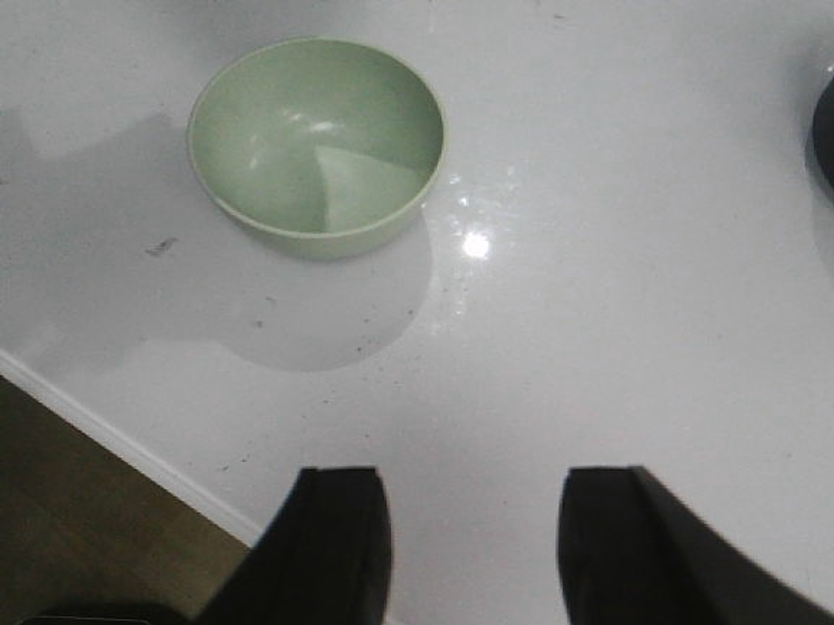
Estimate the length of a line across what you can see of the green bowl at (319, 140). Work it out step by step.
True size ≈ 12.9 cm
Edges: (206, 88), (426, 190)
Apparent size = sqrt((426 - 206)^2 + (190 - 88)^2) = 242 px
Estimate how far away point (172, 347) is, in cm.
37.8
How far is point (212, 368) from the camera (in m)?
0.374
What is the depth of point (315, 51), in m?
0.403
